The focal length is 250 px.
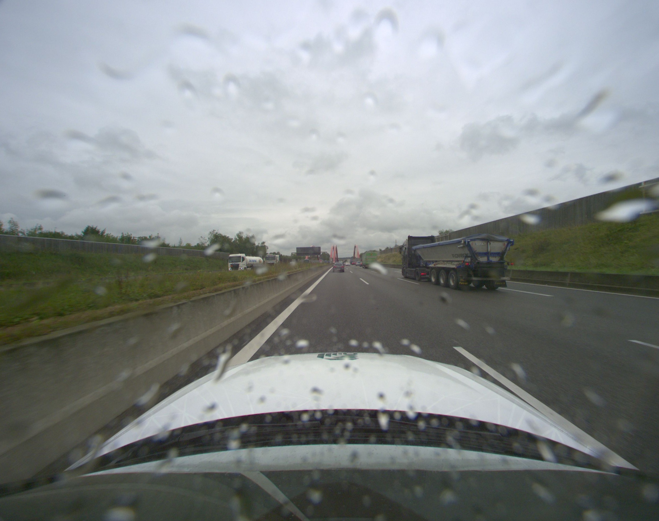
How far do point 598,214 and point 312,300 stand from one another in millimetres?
27218

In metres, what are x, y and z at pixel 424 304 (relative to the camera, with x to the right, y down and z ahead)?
(3.22, 1.59, 8.81)

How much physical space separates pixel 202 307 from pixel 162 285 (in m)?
2.76

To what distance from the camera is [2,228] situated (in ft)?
83.6

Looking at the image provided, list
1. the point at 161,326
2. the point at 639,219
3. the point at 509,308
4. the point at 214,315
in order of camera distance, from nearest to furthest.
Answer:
the point at 161,326 → the point at 214,315 → the point at 509,308 → the point at 639,219

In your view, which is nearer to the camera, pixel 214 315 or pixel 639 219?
pixel 214 315

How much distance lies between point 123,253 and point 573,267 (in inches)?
2040

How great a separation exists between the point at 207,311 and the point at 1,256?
108 ft

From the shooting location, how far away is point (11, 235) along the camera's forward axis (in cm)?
2559

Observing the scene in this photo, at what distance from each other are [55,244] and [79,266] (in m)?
4.56

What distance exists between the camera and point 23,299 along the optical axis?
3.92 metres

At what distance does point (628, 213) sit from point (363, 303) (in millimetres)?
24731

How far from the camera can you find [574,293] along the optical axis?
1174cm

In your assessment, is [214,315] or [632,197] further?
[632,197]

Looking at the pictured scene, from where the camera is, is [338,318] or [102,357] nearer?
[102,357]

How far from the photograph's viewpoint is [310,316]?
6.99 m

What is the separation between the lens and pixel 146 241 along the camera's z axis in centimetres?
4395

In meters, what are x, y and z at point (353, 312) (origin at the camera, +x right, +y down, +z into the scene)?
(0.57, 1.58, 7.43)

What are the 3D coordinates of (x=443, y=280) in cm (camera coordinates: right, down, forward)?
(662, 132, 1500)

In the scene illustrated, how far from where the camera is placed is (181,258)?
46.4 metres

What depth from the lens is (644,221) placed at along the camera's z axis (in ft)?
55.8

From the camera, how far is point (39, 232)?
29446mm

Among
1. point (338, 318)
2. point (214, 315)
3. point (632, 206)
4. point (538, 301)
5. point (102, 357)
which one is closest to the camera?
point (102, 357)
